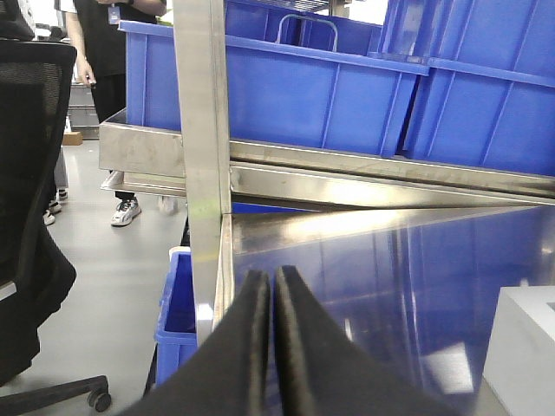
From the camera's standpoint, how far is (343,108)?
0.68 m

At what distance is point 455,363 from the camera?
34.1 centimetres

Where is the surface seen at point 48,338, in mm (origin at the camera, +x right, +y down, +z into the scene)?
(-713, 492, 1427)

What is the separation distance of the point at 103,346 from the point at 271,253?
3.730ft

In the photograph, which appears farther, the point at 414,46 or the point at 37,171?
the point at 37,171

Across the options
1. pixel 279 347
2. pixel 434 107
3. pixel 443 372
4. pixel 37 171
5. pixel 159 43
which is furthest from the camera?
pixel 37 171

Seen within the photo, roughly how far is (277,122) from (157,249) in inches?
59.29

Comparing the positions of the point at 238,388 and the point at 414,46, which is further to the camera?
the point at 414,46

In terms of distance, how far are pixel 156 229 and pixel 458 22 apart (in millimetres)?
1853

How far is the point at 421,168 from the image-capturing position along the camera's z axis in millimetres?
676

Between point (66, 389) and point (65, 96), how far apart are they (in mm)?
793

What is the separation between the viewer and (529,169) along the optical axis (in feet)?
2.43

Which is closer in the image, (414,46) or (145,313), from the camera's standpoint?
(414,46)

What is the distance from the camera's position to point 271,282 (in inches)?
18.08

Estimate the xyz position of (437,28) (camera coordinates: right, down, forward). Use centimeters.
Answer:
(27.0, -25.4, 67.7)

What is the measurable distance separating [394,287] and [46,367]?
125.4 cm

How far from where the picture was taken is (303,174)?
24.73 inches

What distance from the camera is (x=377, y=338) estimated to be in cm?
36.9

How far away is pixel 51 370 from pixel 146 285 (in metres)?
0.50

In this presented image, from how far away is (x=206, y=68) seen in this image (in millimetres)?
559

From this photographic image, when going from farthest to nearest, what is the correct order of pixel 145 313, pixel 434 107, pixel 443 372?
1. pixel 145 313
2. pixel 434 107
3. pixel 443 372

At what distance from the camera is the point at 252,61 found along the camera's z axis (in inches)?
25.22

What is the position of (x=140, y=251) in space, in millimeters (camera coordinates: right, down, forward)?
(-584, 291, 2004)
